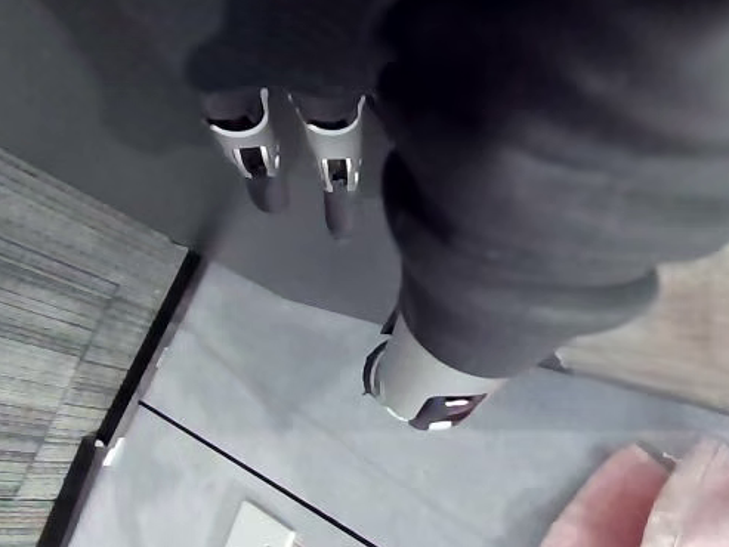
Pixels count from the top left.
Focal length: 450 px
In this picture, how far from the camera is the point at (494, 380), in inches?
4.9
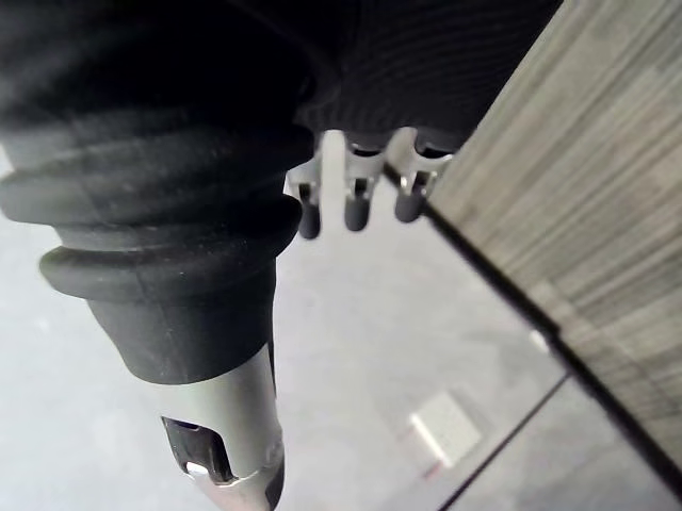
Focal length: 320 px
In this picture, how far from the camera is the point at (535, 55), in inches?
22.5
